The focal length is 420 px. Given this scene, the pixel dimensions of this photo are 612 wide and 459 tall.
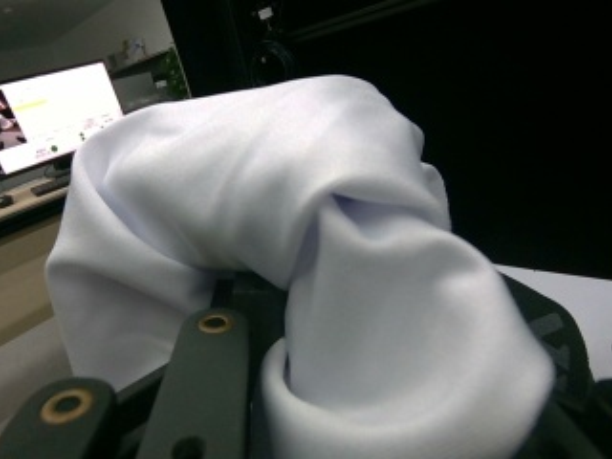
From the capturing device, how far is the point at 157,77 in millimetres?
5430

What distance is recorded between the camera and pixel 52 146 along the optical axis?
1.71 meters

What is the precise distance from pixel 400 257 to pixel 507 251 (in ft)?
3.92

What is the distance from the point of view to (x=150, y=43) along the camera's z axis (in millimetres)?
5494

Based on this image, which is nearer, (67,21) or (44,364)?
(44,364)

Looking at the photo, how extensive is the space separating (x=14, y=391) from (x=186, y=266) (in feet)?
6.96

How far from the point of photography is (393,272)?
7.0cm

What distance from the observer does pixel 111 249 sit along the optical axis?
0.09m

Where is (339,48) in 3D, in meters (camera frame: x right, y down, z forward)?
(0.094, -0.519, 1.200)

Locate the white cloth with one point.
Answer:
[291, 238]

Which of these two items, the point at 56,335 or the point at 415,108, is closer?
the point at 415,108

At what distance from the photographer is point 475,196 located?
1143mm

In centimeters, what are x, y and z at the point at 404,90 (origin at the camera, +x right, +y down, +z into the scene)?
(26.4, -37.5, 114.2)

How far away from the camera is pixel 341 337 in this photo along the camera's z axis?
2.79 inches

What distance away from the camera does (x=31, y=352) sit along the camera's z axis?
76.20 inches

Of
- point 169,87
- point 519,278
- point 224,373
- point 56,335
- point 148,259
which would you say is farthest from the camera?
point 169,87

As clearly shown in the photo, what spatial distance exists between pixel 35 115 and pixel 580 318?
1933mm

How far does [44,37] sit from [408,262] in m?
7.33
